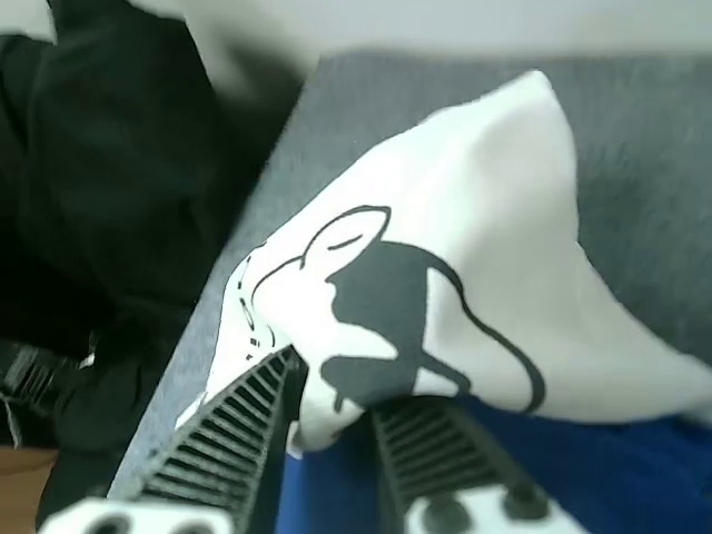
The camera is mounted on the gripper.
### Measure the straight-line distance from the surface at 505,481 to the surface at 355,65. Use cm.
44

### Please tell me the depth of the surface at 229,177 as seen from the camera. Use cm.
42

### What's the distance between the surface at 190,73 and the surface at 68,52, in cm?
9

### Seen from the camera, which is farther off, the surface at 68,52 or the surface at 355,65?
surface at 355,65

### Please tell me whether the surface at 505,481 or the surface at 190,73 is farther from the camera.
surface at 190,73

